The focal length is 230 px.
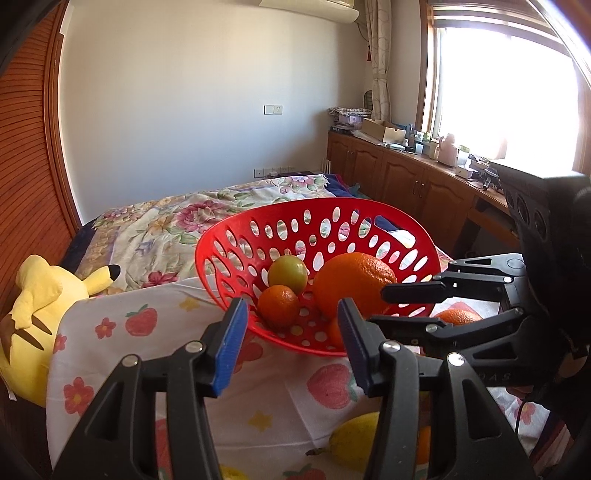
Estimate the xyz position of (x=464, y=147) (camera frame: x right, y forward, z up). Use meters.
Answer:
(1.201, 1.138, 0.687)

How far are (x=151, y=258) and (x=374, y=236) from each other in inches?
30.44

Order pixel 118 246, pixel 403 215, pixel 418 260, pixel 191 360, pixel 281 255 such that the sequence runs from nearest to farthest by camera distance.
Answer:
1. pixel 191 360
2. pixel 418 260
3. pixel 403 215
4. pixel 281 255
5. pixel 118 246

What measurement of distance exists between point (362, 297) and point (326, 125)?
2.209 meters

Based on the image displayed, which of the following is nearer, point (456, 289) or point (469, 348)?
point (469, 348)

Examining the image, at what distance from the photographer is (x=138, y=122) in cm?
130.7

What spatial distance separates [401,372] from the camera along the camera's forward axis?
6.1 centimetres

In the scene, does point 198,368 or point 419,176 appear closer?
point 198,368

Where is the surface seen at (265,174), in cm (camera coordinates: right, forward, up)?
(-27.0, 207.6, 67.6)

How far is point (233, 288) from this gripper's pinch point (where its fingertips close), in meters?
0.110

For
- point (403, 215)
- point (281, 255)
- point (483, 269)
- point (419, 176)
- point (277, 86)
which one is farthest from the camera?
point (277, 86)

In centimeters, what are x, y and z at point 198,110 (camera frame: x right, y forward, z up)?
(-76.7, 149.0, 109.3)

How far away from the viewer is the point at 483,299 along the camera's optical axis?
0.129 m

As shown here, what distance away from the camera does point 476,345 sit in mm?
86

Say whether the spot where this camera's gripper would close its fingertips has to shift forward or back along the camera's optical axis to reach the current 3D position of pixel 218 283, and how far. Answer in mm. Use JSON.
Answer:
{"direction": "forward", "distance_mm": 66}

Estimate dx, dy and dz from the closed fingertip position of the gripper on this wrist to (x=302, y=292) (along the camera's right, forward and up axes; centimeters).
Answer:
(1.2, 14.8, -2.4)

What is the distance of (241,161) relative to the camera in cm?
190.7

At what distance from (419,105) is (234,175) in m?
1.766

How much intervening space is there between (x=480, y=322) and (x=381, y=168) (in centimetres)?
172.3

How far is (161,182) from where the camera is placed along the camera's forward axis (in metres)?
1.683

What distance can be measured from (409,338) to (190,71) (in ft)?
6.657

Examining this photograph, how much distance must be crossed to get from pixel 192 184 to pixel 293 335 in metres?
1.935

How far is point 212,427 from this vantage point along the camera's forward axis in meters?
0.144

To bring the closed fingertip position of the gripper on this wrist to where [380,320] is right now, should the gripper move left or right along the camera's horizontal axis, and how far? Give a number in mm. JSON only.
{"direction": "right", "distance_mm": 58}

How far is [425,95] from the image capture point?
4.321ft

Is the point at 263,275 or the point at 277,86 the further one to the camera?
the point at 277,86

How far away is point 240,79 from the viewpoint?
57.71 inches
